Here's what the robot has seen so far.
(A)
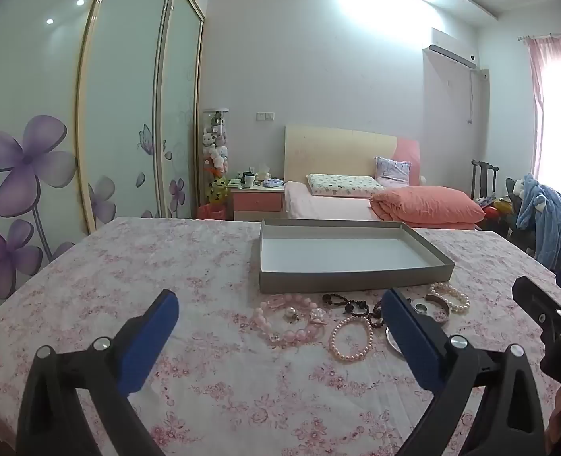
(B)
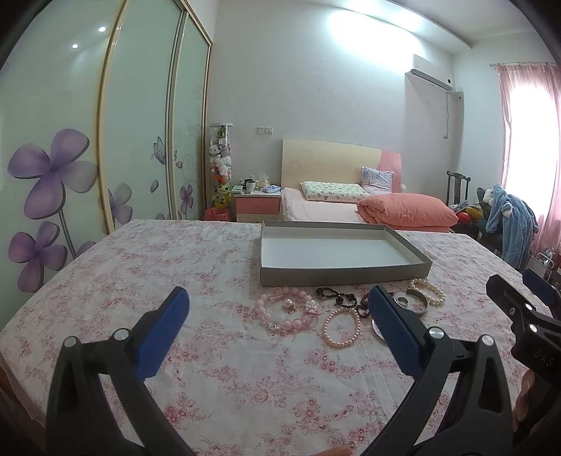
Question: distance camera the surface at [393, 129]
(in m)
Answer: 2.20

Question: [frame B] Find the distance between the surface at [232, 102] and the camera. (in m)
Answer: 2.05

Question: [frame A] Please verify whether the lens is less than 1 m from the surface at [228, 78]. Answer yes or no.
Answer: no

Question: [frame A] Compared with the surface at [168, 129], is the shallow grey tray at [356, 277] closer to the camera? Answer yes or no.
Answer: yes

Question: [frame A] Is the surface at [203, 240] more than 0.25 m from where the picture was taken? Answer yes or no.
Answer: yes

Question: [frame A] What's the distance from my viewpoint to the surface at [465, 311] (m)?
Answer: 0.27

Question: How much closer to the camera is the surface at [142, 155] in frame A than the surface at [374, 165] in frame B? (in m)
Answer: 1.00

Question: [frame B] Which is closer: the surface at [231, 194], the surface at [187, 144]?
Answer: surface at [187, 144]

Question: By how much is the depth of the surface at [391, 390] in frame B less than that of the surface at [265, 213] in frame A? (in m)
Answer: 2.01

